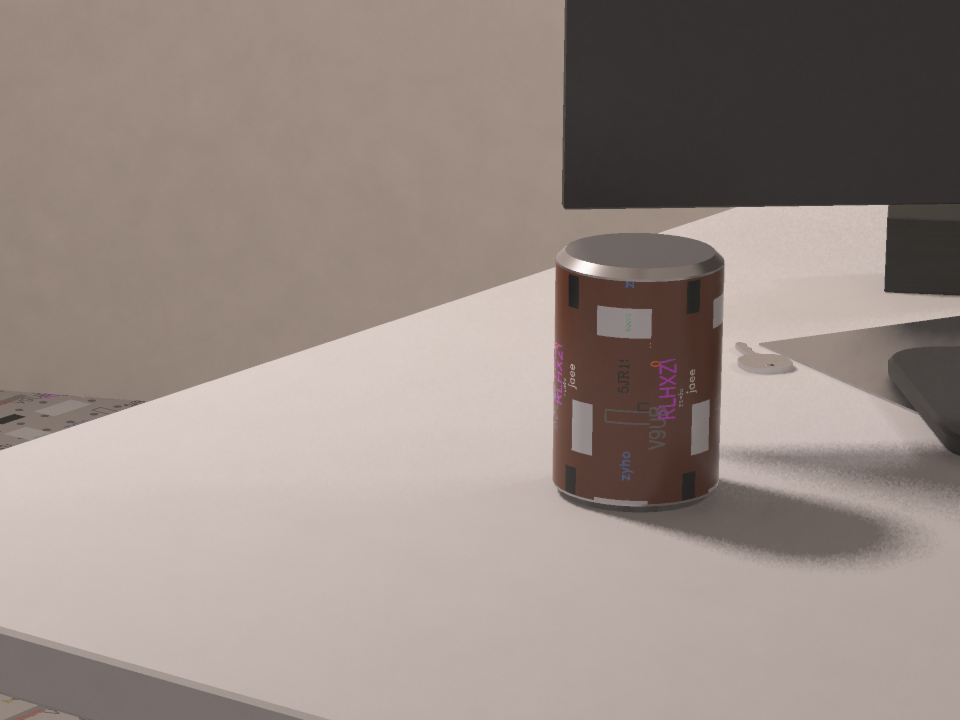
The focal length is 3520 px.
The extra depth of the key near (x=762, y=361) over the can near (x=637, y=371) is 0.25 meters.
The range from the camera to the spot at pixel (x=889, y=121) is 1.64 meters.
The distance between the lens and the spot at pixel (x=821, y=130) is 1.64 meters.
